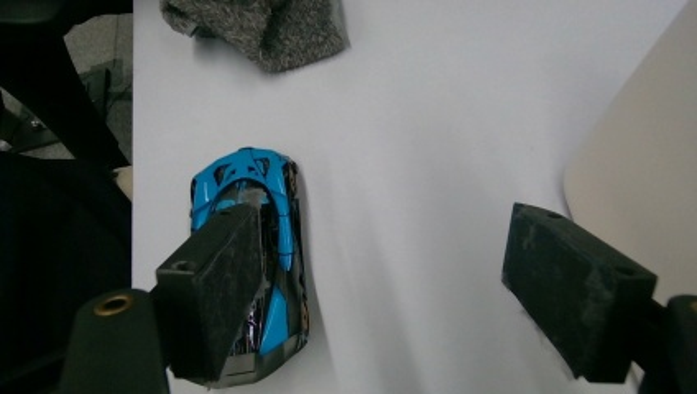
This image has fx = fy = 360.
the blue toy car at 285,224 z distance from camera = 8.4 inches.
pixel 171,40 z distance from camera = 13.3 inches.
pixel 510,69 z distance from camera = 11.2 inches.
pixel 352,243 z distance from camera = 9.0 inches.
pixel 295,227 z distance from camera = 8.7 inches.
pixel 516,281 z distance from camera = 3.7 inches.
